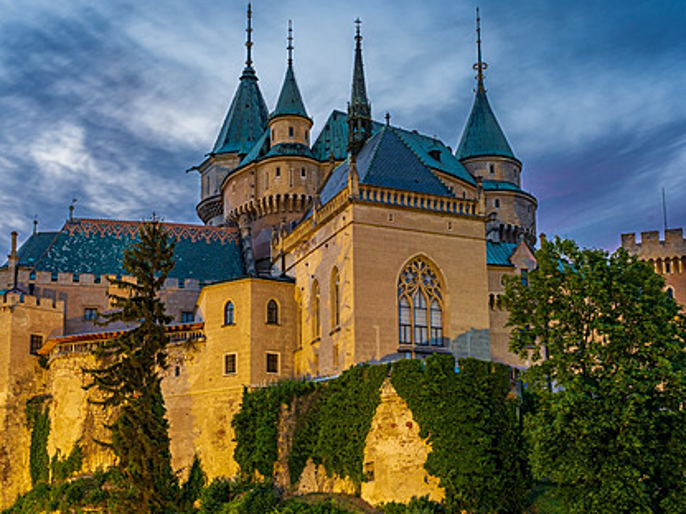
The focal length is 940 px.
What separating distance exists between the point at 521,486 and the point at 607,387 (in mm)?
7041

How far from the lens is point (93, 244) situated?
58478 millimetres

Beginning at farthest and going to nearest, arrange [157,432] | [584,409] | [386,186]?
[386,186], [157,432], [584,409]

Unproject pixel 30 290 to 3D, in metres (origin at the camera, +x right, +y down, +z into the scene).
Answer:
(-17.92, 1.93, 54.71)

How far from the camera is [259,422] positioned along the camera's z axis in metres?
43.7

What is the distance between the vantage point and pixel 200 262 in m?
58.6

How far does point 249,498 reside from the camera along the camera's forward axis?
1571 inches

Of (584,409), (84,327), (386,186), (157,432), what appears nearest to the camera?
(584,409)

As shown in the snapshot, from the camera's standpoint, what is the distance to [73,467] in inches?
1927

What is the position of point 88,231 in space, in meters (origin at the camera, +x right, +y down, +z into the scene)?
(-15.90, -1.60, 59.33)

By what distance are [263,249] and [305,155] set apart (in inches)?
256

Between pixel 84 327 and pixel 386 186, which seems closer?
pixel 386 186

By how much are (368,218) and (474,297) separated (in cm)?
665

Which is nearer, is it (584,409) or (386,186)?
(584,409)

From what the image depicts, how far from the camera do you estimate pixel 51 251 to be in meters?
57.3

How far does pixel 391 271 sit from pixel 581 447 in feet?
51.4

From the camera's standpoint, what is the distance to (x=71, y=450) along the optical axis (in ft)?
162

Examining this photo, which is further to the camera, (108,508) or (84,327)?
(84,327)

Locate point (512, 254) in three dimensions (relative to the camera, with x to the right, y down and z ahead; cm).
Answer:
(1055, -15, 5822)

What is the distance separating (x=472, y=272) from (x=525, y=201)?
2469cm

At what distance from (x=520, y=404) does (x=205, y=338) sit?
17.0 meters

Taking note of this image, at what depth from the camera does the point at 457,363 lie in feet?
134

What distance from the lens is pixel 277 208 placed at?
59.1 metres
